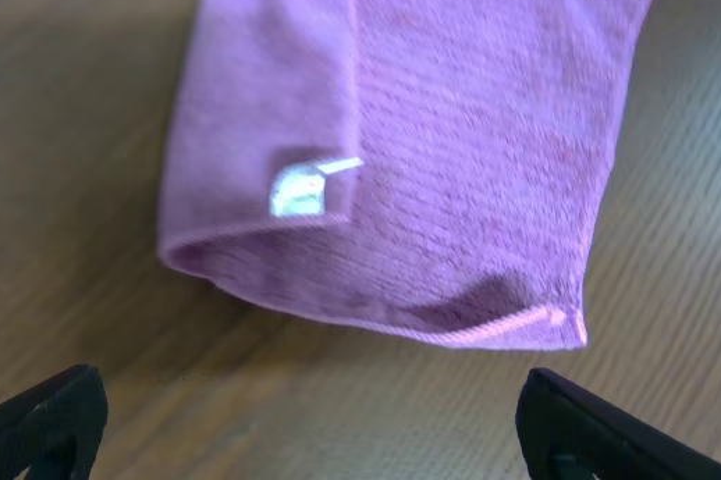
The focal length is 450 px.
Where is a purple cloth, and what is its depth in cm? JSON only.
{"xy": [451, 78], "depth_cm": 22.1}
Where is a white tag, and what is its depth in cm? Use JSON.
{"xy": [299, 182], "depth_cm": 17.7}
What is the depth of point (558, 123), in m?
0.219
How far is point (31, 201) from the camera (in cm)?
19.7
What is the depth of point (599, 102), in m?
0.223
